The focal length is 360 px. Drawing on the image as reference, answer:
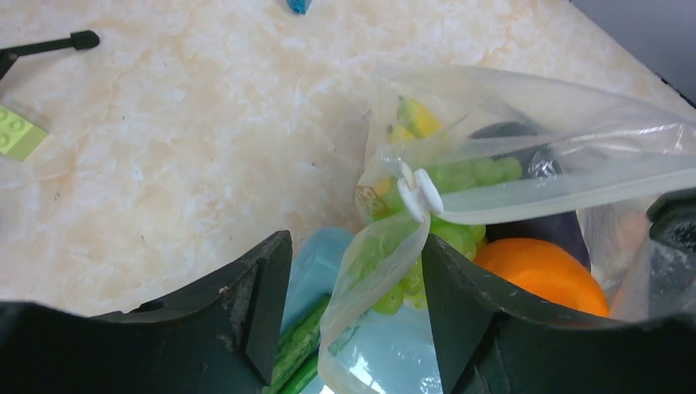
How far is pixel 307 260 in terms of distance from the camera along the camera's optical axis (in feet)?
1.038

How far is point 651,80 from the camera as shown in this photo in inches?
16.79

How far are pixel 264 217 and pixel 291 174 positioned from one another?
4.8cm

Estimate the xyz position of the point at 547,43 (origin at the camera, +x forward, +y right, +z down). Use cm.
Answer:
(41.7, 23.0, -18.2)

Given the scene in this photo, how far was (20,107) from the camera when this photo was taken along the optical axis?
31.5 cm

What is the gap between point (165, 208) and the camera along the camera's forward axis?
313 mm

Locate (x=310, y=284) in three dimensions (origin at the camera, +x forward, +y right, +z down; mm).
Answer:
(314, -38, 77)

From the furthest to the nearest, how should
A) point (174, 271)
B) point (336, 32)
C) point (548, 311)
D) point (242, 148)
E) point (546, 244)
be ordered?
point (336, 32) → point (242, 148) → point (174, 271) → point (546, 244) → point (548, 311)

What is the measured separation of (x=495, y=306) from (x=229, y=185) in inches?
11.49

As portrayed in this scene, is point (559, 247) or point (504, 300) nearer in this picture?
point (504, 300)

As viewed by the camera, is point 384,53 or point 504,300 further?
point 384,53

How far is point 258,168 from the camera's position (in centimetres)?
33.3

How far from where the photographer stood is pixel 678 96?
427 mm

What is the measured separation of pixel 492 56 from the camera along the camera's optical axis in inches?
15.78

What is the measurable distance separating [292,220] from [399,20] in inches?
9.95

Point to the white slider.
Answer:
(420,193)

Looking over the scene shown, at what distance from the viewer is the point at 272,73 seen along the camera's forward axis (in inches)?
14.07

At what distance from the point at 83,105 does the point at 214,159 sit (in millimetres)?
130
